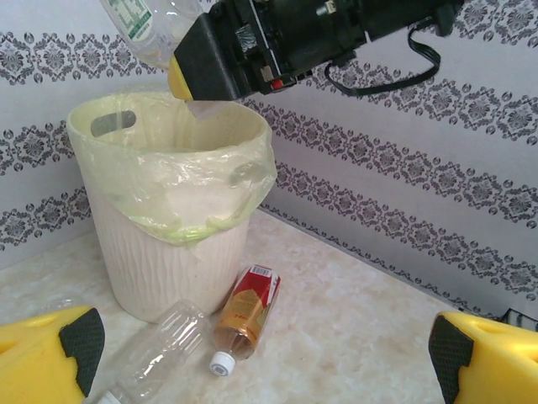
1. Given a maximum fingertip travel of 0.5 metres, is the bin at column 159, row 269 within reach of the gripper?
yes
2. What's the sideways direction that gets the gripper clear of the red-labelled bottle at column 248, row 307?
right
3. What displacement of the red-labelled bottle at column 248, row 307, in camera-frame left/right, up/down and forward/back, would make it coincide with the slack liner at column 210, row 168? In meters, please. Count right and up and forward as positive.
-0.036, 0.189, -0.122
